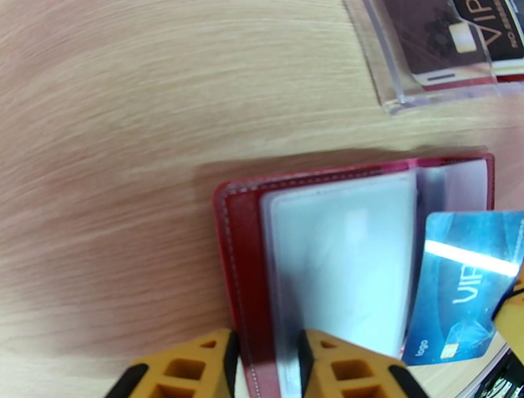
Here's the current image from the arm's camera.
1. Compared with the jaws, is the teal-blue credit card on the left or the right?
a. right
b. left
a.
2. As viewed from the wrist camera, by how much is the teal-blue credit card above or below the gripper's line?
0.011 meters up.
